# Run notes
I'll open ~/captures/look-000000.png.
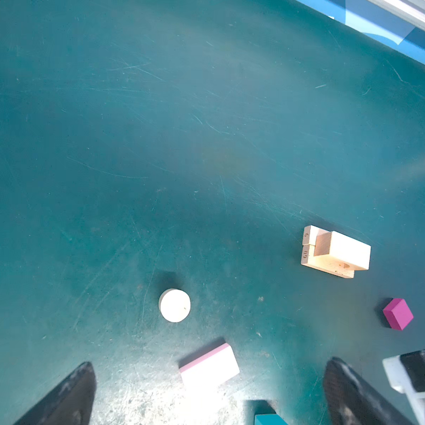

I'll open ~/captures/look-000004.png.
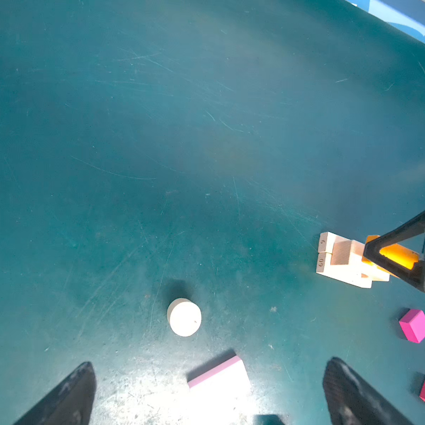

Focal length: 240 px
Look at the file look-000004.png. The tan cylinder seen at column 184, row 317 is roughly 3.4 cm across.
